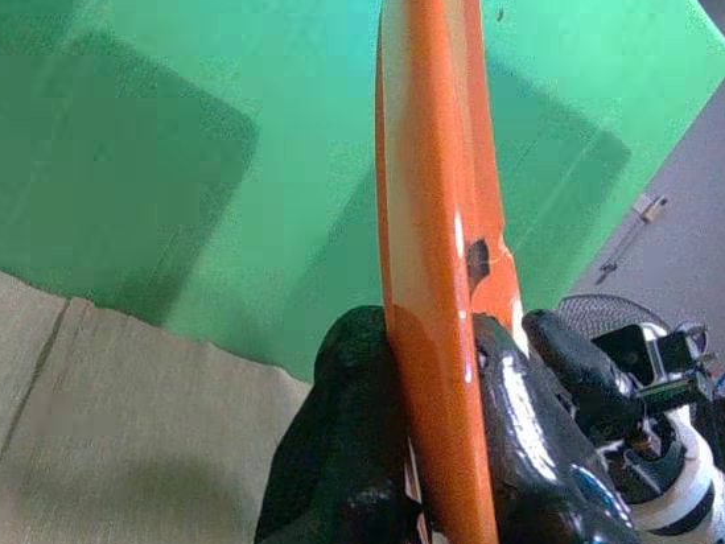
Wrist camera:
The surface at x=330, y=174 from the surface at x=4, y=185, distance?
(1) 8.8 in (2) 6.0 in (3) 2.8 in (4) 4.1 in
1
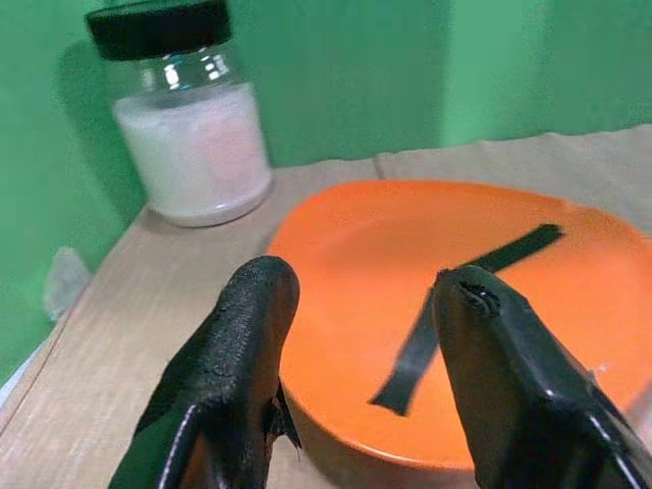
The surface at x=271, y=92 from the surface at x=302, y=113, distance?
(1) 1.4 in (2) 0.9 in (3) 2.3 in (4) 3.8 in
1
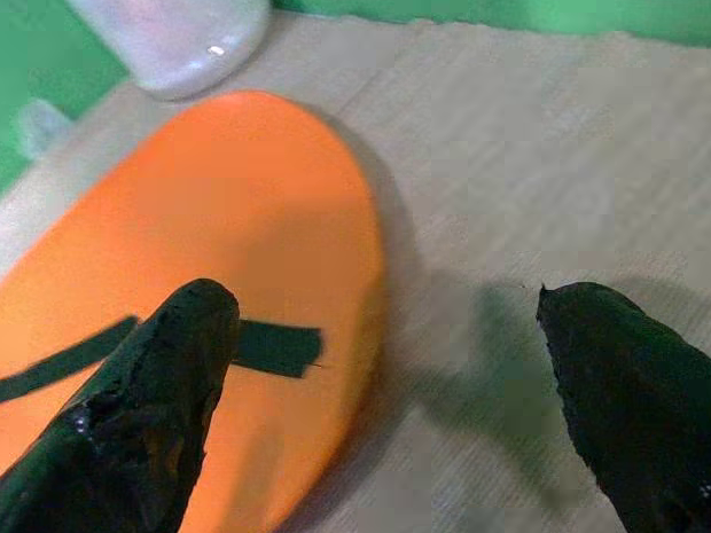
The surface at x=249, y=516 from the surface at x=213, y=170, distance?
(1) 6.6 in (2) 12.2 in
1
